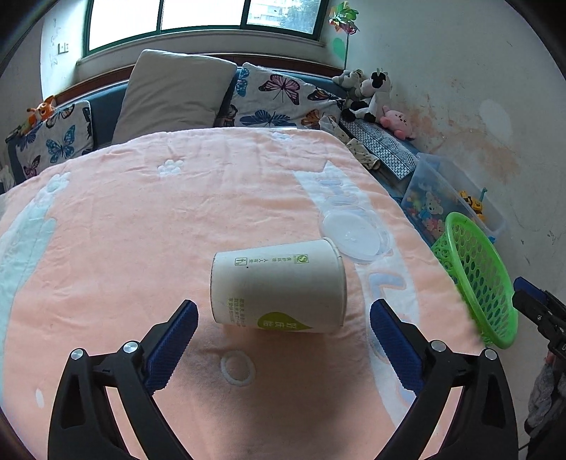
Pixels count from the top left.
1. I'm trying to tell which is farther from the camera, the white paper cup at <283, 286> or the green basket at <464, 251>.
the green basket
2. How wide should I open the fingers to get around the white paper cup at <283, 286>?
2.2 inches
3. Next, the distance between the white paper cup at <283, 286> and the pink blanket at <132, 229>.
7.2 inches
4. How long is the white paper cup at <283, 286>?
3.3 inches
5. What's the camera depth reading for the pink blanket at <132, 229>?
7.8 inches
